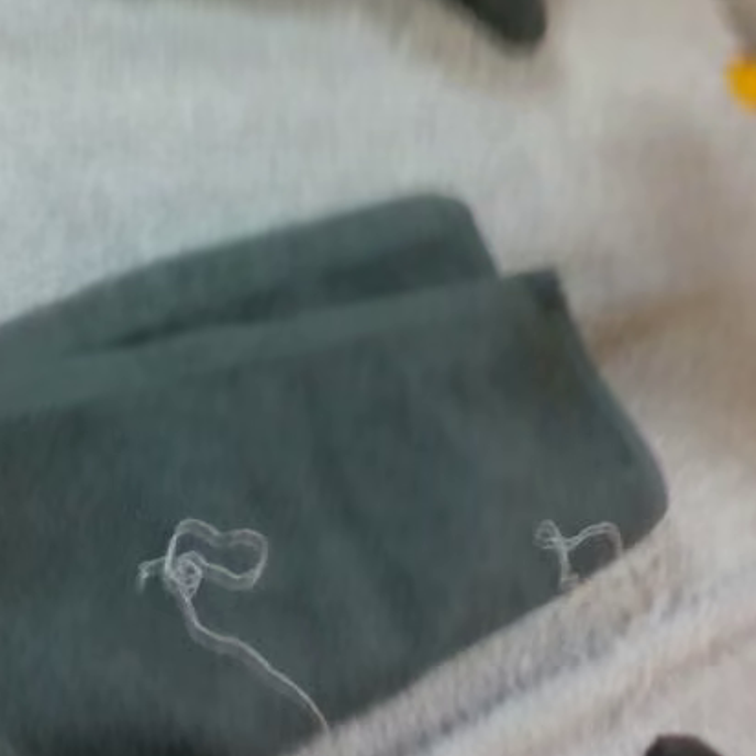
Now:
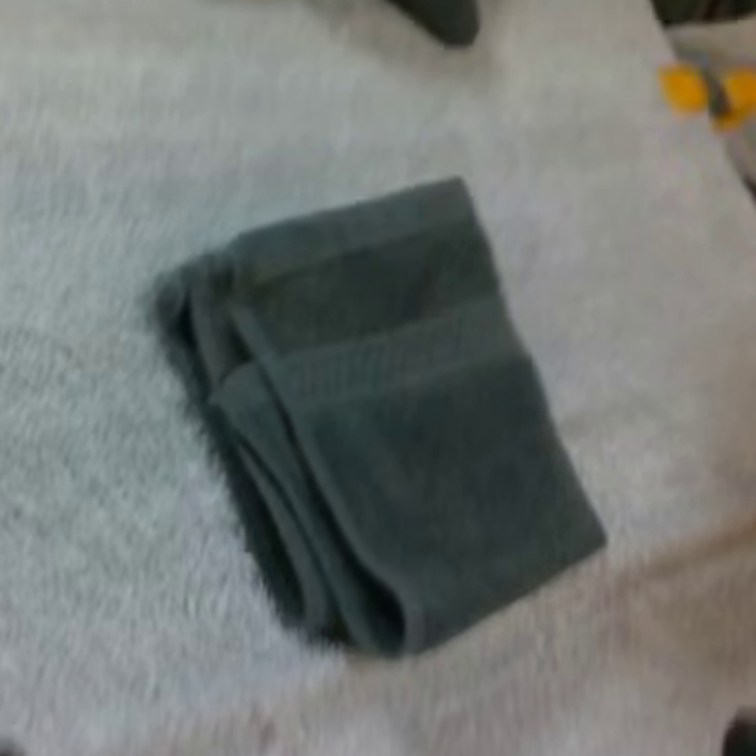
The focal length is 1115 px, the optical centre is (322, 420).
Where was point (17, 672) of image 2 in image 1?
out of view
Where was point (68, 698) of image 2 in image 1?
out of view
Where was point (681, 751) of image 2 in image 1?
out of view
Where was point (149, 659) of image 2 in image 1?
out of view
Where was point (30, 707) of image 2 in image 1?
out of view
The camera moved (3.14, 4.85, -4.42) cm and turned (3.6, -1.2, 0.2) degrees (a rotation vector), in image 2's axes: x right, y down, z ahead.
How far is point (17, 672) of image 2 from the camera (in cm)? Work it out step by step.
In image 1: out of view, so can't triangulate
Depth by eye ≈ 28.7 cm
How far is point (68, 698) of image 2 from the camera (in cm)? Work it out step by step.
In image 1: out of view, so can't triangulate
Depth by eye ≈ 29.2 cm
